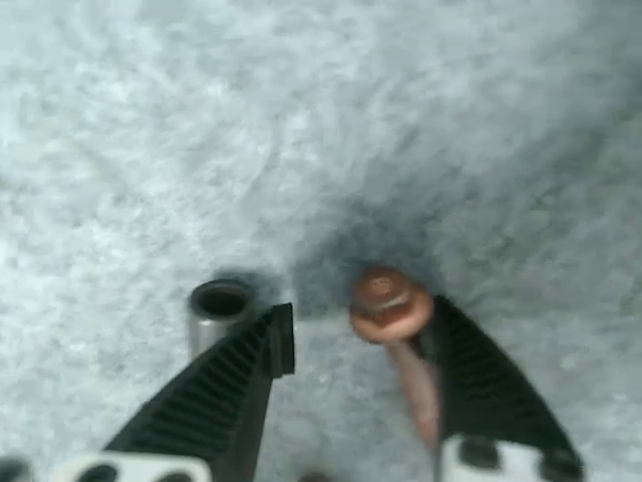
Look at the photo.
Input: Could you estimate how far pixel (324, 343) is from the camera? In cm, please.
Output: approx. 13.2 centimetres
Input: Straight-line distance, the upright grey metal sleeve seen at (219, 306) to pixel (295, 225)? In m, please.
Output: approx. 0.030 metres
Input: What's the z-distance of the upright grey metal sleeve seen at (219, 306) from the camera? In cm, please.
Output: approx. 11.8 centimetres
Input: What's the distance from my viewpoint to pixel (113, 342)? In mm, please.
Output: approx. 142 millimetres
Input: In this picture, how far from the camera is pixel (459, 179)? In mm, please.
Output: approx. 100 millimetres
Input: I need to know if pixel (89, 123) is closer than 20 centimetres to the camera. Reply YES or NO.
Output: YES
